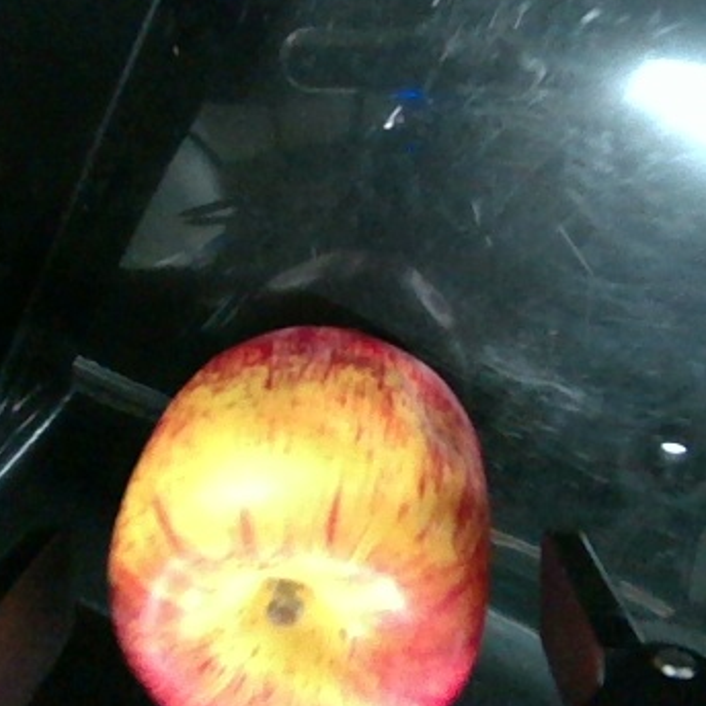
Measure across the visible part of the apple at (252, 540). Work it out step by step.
Real size ≈ 6.4 cm
Endpoints: (111, 540), (489, 540)
Size in the image = 489 − 111 = 378 px
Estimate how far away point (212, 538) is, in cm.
12.3
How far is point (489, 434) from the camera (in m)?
0.186
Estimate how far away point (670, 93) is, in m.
0.163
